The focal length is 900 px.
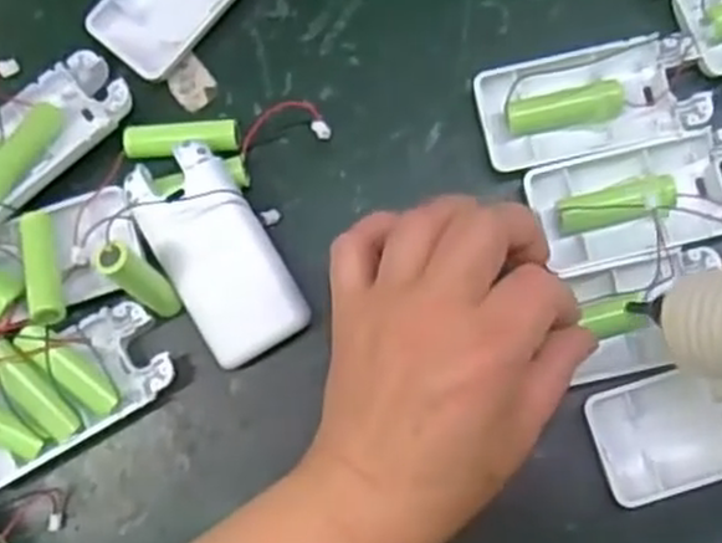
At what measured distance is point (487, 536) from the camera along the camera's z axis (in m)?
0.367

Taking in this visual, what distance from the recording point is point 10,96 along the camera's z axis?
406 mm

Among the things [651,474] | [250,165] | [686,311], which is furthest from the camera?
[250,165]

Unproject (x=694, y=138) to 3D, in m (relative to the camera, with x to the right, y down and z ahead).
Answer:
(0.141, -0.056, 0.380)

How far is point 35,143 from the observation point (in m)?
0.397

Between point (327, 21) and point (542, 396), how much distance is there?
196 mm

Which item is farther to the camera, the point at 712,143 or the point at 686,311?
the point at 712,143

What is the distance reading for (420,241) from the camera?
1.066 feet

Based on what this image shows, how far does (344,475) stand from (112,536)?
0.404 feet

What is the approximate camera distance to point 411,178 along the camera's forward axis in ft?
1.296

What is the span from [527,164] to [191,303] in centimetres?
15.3

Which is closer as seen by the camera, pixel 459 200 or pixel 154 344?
pixel 459 200

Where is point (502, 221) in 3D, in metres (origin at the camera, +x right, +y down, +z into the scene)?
(0.051, -0.018, 0.323)

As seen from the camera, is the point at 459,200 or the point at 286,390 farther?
the point at 286,390

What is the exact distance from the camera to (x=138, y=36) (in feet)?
1.358

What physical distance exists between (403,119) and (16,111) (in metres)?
0.173

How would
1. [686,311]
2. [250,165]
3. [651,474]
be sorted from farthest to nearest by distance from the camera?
1. [250,165]
2. [651,474]
3. [686,311]

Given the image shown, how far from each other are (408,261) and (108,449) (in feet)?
0.537

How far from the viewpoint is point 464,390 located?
0.307m

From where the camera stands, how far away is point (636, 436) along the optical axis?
37.1 centimetres

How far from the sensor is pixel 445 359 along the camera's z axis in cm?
30.9

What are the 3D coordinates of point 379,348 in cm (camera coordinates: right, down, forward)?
(0.7, 2.7, 32.1)

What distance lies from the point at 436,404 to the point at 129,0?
0.238 meters
